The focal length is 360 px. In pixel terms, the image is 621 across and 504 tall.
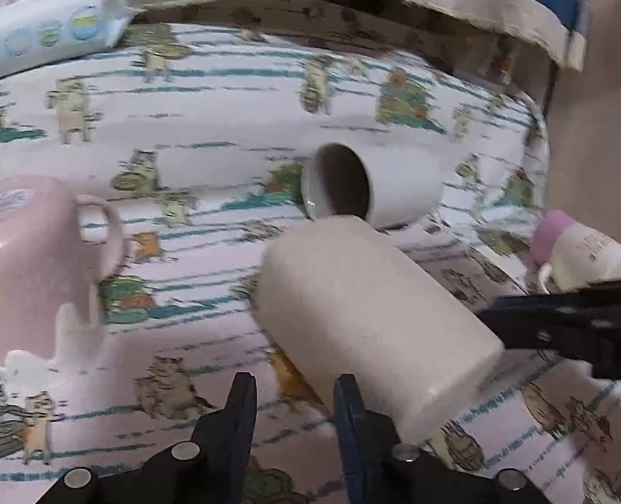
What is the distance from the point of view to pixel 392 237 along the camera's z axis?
322mm

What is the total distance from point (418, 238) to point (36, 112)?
0.340 meters

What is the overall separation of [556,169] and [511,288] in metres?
0.320

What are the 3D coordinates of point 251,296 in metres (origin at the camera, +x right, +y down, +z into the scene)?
(-0.038, 0.029, 0.230)

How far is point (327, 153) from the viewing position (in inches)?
11.86

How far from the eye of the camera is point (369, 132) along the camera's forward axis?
1.086ft

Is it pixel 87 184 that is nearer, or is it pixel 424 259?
pixel 87 184

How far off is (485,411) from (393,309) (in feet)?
0.329

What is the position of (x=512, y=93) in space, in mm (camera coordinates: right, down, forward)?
(301, -243, 440)

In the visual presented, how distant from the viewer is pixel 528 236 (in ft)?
1.308

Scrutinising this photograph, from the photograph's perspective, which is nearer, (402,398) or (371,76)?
(402,398)

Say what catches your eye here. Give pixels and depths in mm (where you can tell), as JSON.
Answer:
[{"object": "white mug", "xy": [370, 187]}, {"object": "wipes pack", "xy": [0, 46]}, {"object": "pink mug", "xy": [24, 263], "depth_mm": 114}, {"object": "tall cream tumbler", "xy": [373, 319], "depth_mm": 131}]

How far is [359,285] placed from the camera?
14.5 centimetres

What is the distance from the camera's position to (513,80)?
0.473 metres

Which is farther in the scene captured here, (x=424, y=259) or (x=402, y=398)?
(x=424, y=259)

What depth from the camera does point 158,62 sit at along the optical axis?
0.734 ft

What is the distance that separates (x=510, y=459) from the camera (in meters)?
0.144

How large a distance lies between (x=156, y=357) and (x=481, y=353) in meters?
0.159
